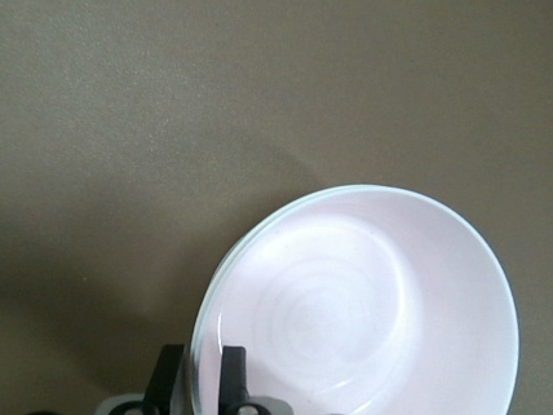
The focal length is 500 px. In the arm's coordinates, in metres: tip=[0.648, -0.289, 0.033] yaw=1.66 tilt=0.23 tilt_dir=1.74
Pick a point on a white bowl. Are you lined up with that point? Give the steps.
White bowl: at (366, 300)
Going straight down, the gripper lands at: (202, 376)
Offset right in the picture ≈ 0.072 m
Offset up in the picture ≈ 0.012 m
Picture right, in the arm's axes = (cos(yaw), sin(yaw)) = (cos(1.66), sin(1.66)) = (-0.089, 0.996)
Picture up, in the arm's axes = (-sin(yaw), cos(yaw)) = (-0.996, -0.089)
Move = offset right * picture right + offset up * picture up = 0.072 * (-0.089, 0.996) + 0.012 * (-0.996, -0.089) = (-0.018, 0.071) m
New position = tip + move = (0.648, -0.289) + (-0.018, 0.071) = (0.630, -0.218) m
Length of the move = sqrt((-0.018)^2 + 0.071^2) = 0.073 m
Lined up (within 0.02 m)? 0.073 >= 0.02, so no
